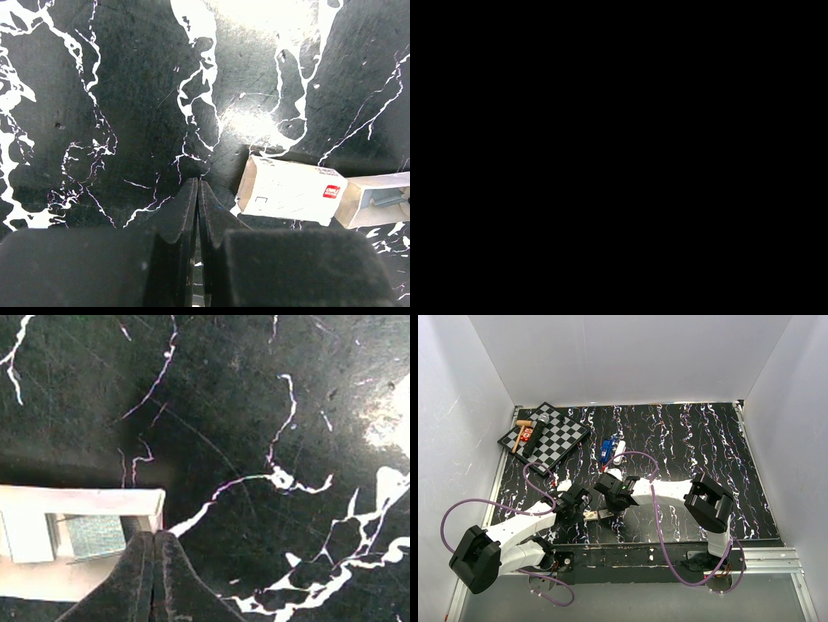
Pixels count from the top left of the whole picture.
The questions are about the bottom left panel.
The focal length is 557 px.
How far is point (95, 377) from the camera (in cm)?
14.2
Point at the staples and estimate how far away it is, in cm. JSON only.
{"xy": [87, 539], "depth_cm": 16.0}
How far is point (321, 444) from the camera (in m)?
0.14
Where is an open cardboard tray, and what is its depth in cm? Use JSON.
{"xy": [47, 580], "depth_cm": 16.1}
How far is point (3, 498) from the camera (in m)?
0.15
